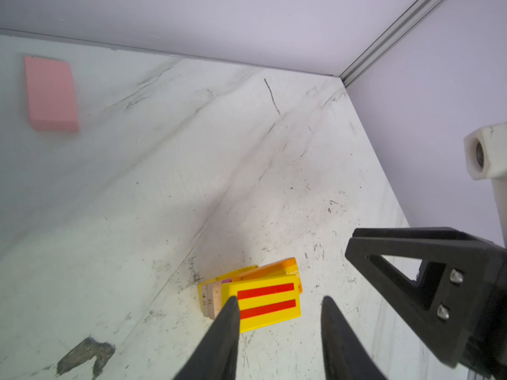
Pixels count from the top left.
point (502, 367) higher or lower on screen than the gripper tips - lower
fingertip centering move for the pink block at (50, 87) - left 20.3 centimeters, up 7.6 centimeters
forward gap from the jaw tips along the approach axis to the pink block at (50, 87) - 14.7 centimeters
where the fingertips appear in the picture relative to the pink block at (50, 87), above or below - below
